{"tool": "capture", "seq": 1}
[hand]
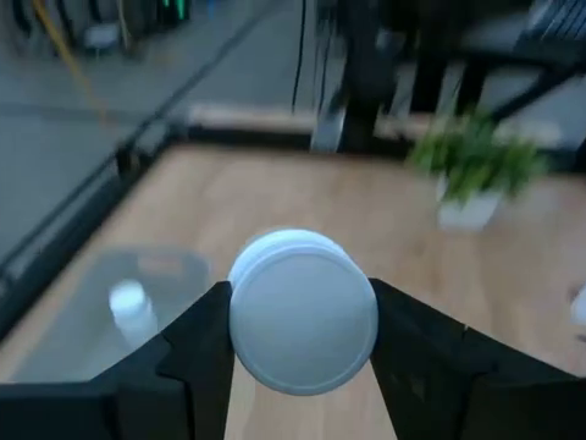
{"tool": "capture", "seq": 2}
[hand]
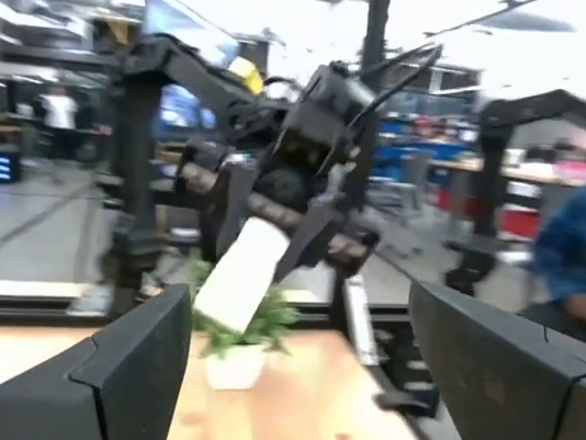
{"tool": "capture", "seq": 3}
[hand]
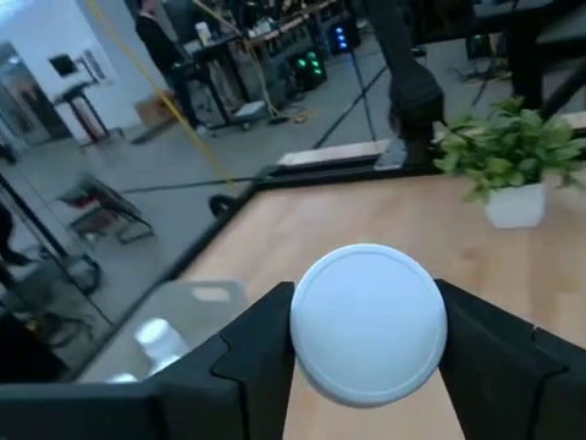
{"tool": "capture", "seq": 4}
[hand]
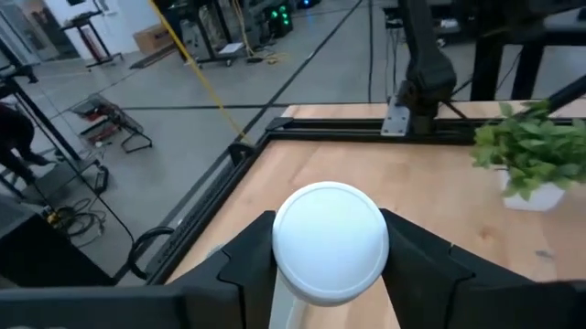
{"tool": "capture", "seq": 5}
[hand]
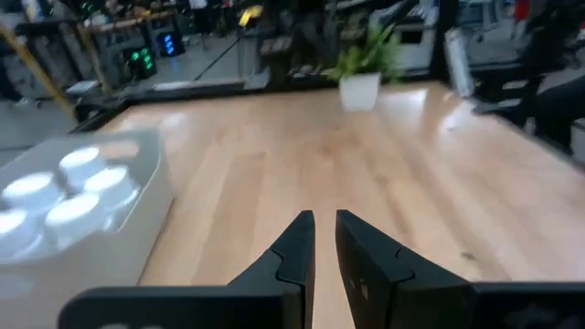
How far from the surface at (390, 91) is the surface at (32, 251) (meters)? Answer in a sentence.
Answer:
The surface at (390, 91) lies at a distance from the surface at (32, 251) of about 0.63 m.
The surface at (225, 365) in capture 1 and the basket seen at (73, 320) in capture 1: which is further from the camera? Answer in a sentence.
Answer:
Between the surface at (225, 365) in capture 1 and the basket seen at (73, 320) in capture 1, the more distant from the lens is the basket seen at (73, 320) in capture 1.
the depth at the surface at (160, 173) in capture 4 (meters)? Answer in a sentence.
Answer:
The surface at (160, 173) in capture 4 is at a depth of 2.47 m.
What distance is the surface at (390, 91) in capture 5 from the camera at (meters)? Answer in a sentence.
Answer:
The z-distance from the camera to the surface at (390, 91) in capture 5 is 0.64 m.
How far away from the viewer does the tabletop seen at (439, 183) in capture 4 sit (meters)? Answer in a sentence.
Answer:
Judging by eye, the tabletop seen at (439, 183) in capture 4 is 0.52 m from the camera.
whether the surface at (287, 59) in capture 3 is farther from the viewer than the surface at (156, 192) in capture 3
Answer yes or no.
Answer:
Yes
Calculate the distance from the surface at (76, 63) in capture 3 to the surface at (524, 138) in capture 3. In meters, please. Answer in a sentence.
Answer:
The distance from the surface at (76, 63) in capture 3 to the surface at (524, 138) in capture 3 is 6.49 m.
